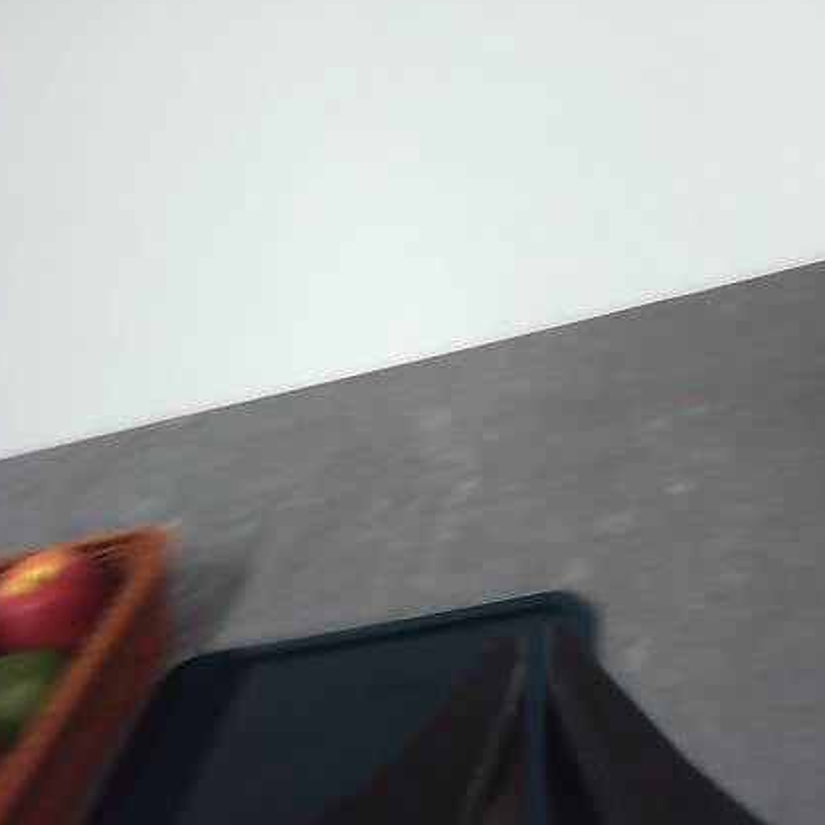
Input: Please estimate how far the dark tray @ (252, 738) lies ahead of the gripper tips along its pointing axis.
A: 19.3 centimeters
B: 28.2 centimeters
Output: B
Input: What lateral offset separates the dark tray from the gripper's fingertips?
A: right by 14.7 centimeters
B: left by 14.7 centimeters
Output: B
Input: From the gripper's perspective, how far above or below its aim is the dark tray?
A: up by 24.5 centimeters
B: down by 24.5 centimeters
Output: B
